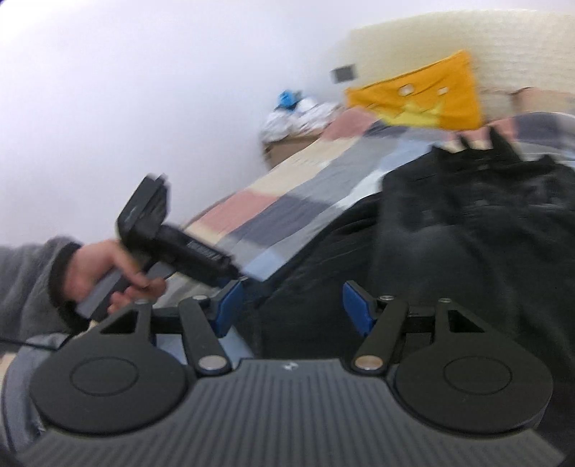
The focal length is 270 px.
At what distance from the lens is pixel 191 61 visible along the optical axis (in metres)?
1.160

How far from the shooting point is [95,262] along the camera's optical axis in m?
0.237

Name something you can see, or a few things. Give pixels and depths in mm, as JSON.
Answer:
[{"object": "cream quilted headboard", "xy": [467, 40], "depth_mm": 738}]

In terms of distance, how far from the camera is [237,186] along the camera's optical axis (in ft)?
4.925

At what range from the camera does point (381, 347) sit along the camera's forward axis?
62mm

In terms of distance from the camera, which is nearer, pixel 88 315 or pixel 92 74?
pixel 88 315

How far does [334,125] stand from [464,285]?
95.1 cm

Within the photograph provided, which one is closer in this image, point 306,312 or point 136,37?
point 306,312

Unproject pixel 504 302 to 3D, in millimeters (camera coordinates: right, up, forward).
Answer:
(240, -86, 224)

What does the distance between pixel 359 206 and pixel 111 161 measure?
1.177 metres

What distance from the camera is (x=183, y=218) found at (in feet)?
4.425

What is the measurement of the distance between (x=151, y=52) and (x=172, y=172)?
0.668 meters

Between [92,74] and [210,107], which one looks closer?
[92,74]

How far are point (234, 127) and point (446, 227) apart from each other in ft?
4.397

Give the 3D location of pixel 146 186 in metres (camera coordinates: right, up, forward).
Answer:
(-0.160, 0.043, 0.262)

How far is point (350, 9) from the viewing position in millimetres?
1088

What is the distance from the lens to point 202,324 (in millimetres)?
74

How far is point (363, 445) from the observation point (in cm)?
3.4
